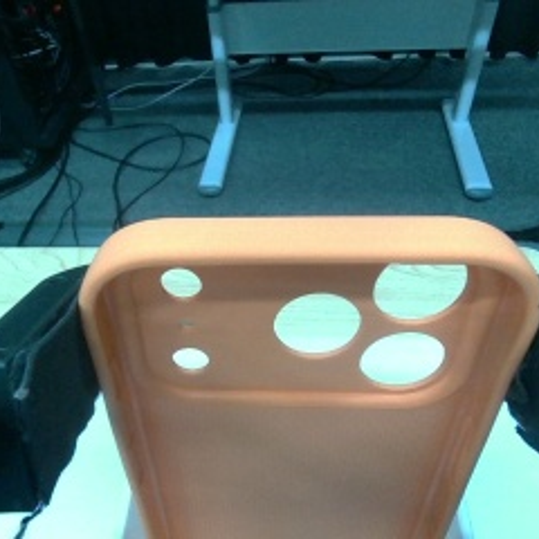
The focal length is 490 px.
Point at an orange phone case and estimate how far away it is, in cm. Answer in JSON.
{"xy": [284, 443], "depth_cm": 9.8}
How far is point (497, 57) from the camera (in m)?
1.858
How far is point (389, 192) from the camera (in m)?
1.380
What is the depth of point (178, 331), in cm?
8.6
